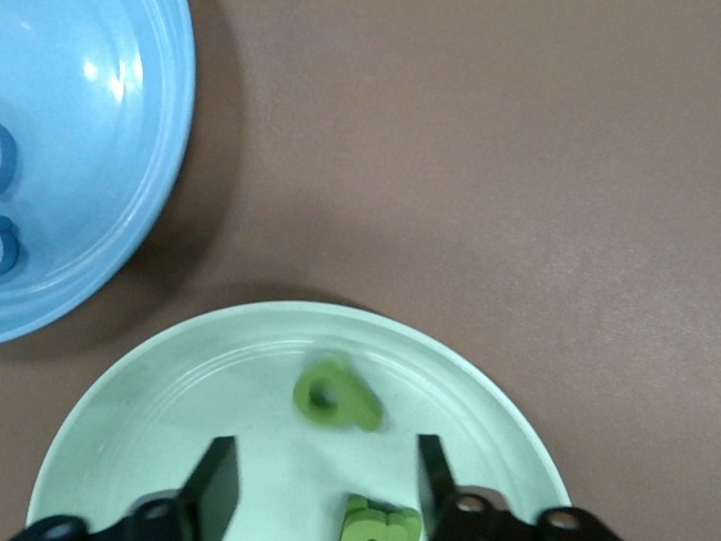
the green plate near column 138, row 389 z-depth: 0.18 m
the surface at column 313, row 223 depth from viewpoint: 0.20 m
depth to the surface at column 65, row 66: 0.20 m
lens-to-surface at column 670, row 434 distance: 0.19 m
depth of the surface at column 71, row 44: 0.20 m
